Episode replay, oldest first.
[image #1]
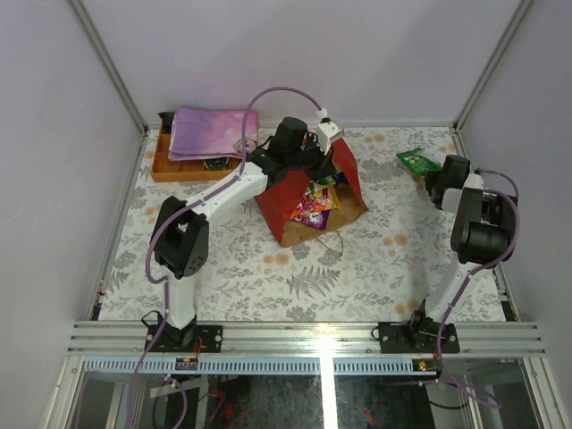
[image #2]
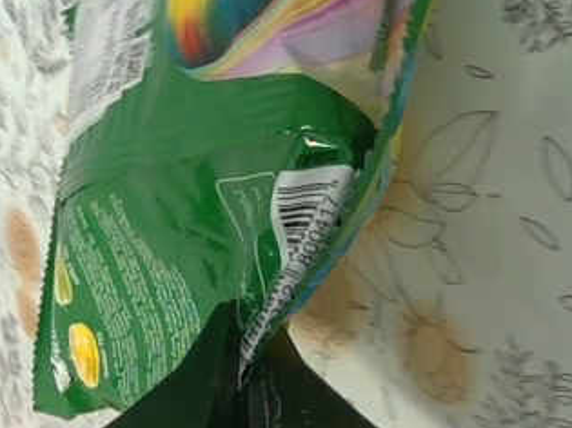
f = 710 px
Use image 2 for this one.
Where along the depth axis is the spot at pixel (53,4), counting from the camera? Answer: Approx. 26.2 cm.
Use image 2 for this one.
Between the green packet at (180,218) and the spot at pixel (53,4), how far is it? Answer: Approx. 15.3 cm.
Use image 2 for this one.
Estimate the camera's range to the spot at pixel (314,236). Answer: Approx. 12.3 cm.
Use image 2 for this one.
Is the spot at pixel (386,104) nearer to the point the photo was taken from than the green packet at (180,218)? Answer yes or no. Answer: Yes.
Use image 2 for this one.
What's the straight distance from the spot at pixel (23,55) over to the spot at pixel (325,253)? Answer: Approx. 21.7 cm.
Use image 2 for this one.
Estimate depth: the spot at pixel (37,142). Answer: Approx. 30.2 cm.
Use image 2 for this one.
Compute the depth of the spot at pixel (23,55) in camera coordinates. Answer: Approx. 29.3 cm.
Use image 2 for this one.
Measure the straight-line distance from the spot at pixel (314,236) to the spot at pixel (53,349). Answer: Approx. 10.8 cm.
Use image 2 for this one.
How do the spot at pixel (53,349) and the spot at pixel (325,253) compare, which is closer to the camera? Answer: The spot at pixel (325,253).
